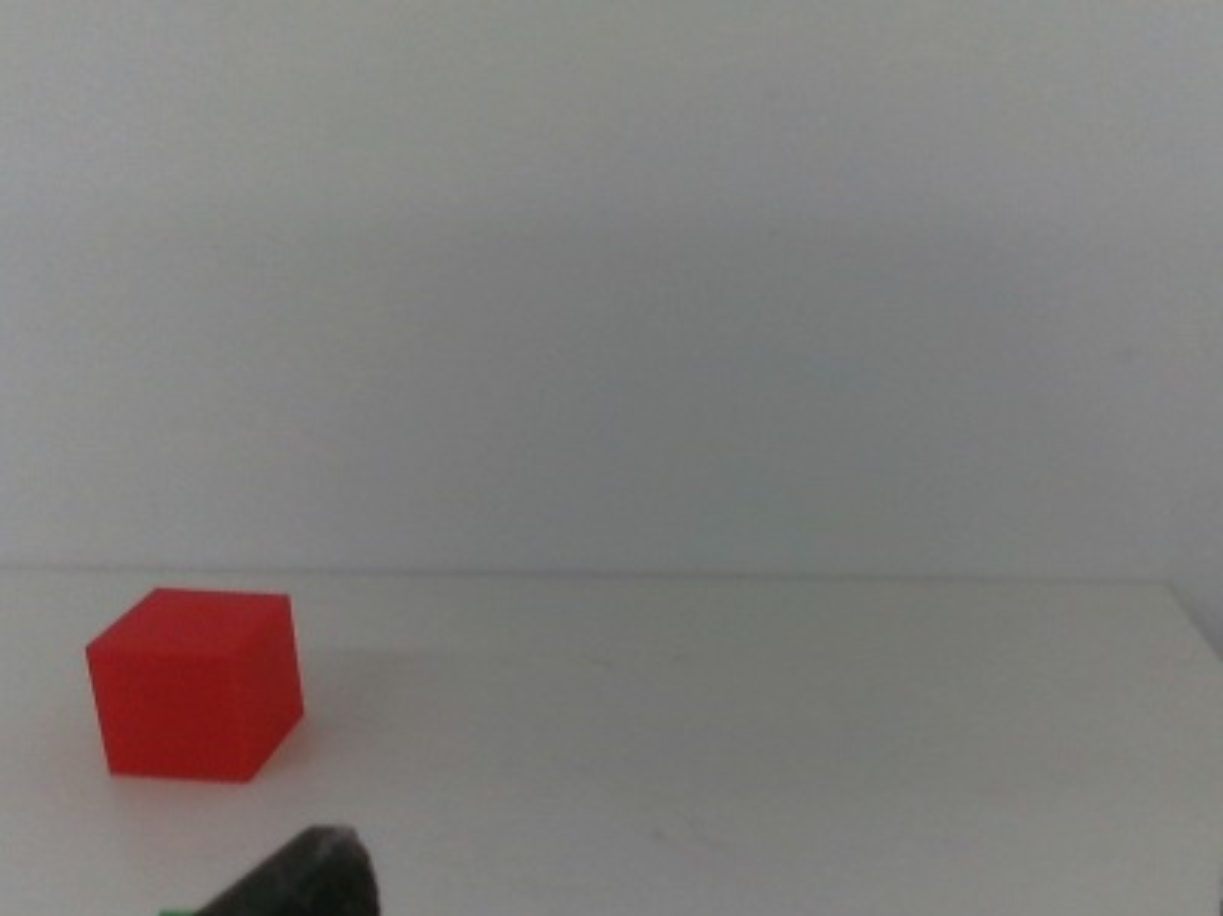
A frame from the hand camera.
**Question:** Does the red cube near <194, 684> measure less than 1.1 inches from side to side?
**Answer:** no

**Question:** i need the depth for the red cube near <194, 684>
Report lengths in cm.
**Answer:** 49.0 centimeters

